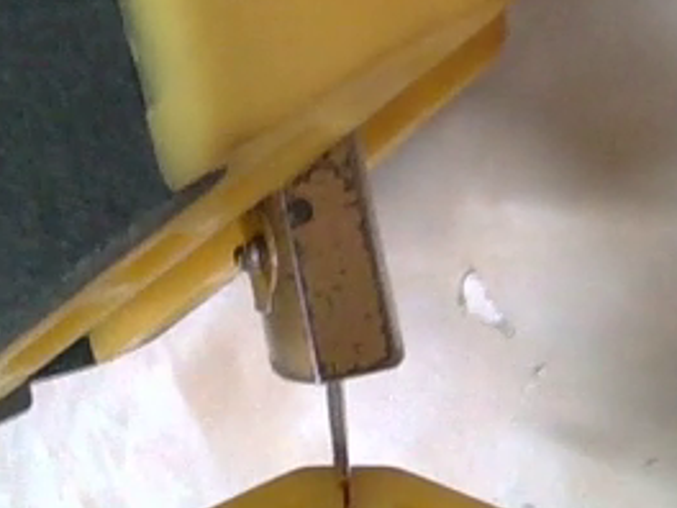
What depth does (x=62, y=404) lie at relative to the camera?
0.889ft

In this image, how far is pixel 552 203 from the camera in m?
0.13

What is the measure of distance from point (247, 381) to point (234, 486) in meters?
0.02

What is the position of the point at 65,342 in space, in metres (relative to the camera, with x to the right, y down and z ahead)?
(-0.024, 0.008, 0.089)

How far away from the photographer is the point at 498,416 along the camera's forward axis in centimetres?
13.8

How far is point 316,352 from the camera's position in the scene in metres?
0.09

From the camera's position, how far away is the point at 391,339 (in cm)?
9.1

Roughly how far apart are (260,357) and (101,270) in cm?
11.9

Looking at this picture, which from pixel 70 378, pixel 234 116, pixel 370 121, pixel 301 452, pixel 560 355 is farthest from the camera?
pixel 70 378

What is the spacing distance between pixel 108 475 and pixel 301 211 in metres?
0.17

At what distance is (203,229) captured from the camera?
8.4cm

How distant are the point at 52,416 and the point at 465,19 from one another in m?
0.22

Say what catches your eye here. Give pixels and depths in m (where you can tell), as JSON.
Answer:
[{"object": "key", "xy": [342, 457]}, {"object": "padlock", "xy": [337, 283], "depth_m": 0.090}]

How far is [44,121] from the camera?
0.07 metres

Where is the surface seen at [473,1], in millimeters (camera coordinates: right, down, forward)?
(11, -21, 81)

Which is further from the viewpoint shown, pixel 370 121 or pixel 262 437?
pixel 262 437

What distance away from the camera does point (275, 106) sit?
68mm

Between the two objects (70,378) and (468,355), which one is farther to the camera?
(70,378)
